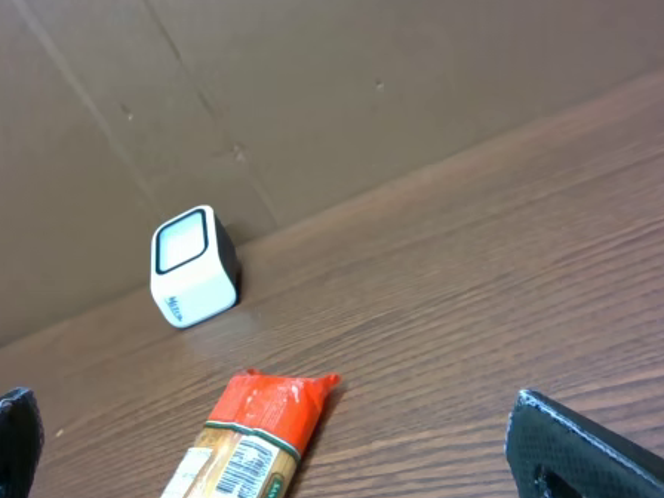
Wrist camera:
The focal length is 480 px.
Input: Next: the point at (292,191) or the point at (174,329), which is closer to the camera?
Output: The point at (174,329)
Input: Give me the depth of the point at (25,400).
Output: 8.4 centimeters
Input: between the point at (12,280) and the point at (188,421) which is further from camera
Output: The point at (12,280)
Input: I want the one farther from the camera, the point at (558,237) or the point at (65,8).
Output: The point at (65,8)
